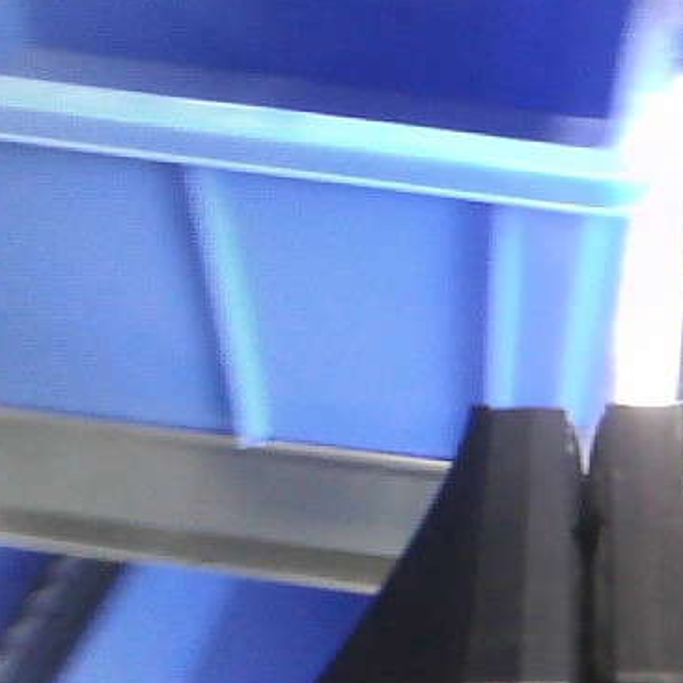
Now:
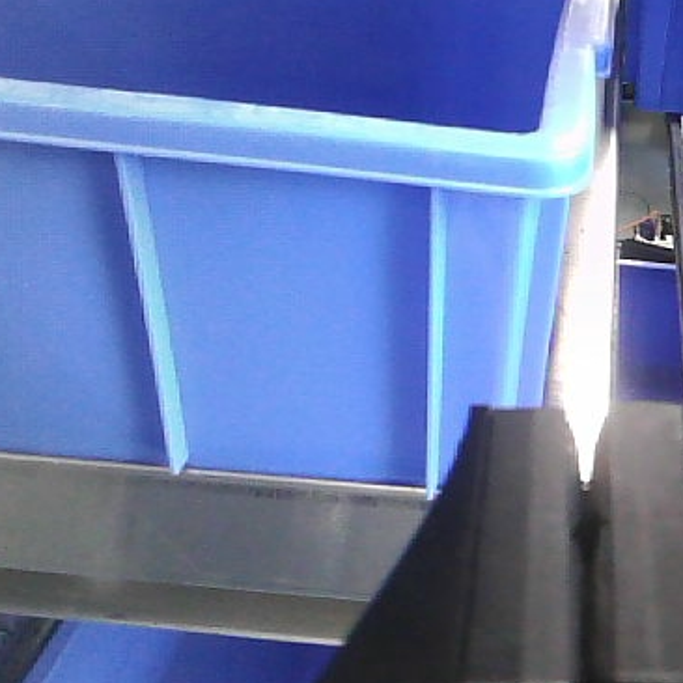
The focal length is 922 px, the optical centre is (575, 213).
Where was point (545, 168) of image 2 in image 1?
[608, 187]
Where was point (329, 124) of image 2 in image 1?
[398, 142]
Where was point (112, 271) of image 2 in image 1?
[192, 269]
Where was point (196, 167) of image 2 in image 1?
[269, 178]
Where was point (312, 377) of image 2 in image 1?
[385, 368]
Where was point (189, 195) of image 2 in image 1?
[262, 203]
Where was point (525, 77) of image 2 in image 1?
[597, 23]
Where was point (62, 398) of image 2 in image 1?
[151, 377]
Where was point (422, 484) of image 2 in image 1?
hidden
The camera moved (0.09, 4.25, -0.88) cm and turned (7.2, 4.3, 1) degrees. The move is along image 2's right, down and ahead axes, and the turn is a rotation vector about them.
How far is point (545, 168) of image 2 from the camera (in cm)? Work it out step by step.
Same point in image 1: (608, 187)
Lens distortion: small
Corrected for the turn = (608, 187) rotated by (-7.2, -4.3, -1) degrees = (539, 303)
Disparity in y = 303 − 168 = 135 px
Pixels from centre = 303 − 213 = 90 px
Depth = (focal length × move down − pixels from centre × move ahead) / disparity = (922 × 4.25 − 90 × (-0.88)) / 135 = (3918.5 − (-79.2)) / 135 = 3997.7 / 135 = 29.6 cm
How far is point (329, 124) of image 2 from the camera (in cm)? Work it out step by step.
Same point in image 1: (398, 142)
Lens distortion: small
Corrected for the turn = (398, 142) rotated by (-7.2, -4.3, -1) degrees = (325, 262)
Disparity in y = 262 − 124 = 138 px
Pixels from centre = 262 − 213 = 49 px
Depth = (focal length × move down − pixels from centre × move ahead) / disparity = (922 × 4.25 − 49 × (-0.88)) / 138 = (3918.5 − (-43.12)) / 138 = 3961.62 / 138 = 28.7 cm
